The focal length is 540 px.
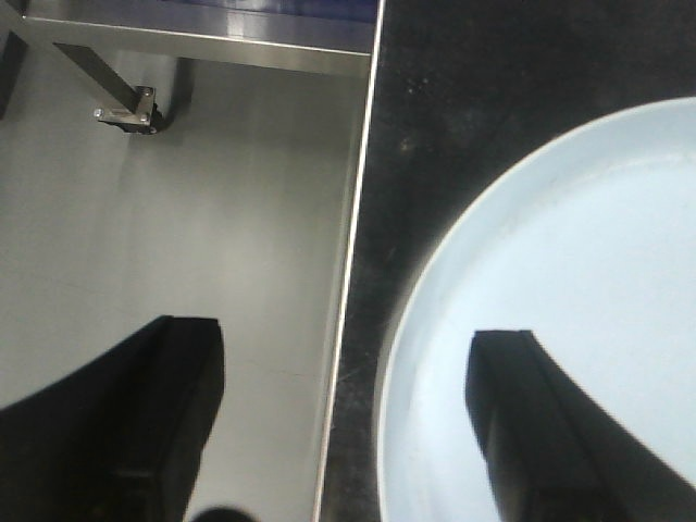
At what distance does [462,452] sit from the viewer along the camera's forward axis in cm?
15.0

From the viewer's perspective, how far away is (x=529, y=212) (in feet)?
0.527

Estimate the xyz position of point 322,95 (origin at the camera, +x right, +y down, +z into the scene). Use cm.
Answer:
(-2.4, -27.3, 105.6)

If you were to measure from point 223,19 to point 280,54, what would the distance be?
7.4cm

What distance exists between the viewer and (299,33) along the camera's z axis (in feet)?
2.016

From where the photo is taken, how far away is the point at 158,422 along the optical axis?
0.085 metres

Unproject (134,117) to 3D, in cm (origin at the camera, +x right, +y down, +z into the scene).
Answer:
(-35.3, -20.6, 95.9)

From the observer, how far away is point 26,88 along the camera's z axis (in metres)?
1.092

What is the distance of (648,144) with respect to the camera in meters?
0.159

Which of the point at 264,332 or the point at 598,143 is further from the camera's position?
the point at 264,332

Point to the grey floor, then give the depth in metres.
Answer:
(228, 216), 1.017 metres

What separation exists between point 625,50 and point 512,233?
0.227 ft

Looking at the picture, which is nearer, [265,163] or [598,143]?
[598,143]

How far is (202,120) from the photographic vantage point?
106.0 centimetres

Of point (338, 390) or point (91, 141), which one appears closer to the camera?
point (338, 390)

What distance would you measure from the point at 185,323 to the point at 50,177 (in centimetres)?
108.1

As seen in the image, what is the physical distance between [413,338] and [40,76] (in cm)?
117.9

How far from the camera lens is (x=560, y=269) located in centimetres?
15.9
